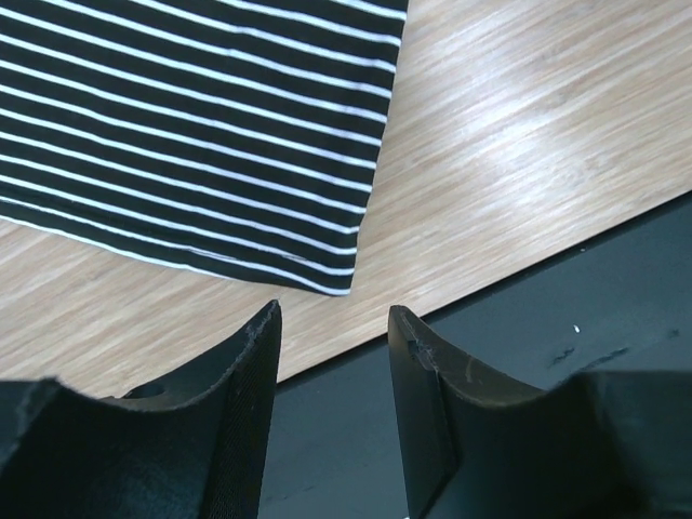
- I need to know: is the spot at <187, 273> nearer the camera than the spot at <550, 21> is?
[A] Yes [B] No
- B
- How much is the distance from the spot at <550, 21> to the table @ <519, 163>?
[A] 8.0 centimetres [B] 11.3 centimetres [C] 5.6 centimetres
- C
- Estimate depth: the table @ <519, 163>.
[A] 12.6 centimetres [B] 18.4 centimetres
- B
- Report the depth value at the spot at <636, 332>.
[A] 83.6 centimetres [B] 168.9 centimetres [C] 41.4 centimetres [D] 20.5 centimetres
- D
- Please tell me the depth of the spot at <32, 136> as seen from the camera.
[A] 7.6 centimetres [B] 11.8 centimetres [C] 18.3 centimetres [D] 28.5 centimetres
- C
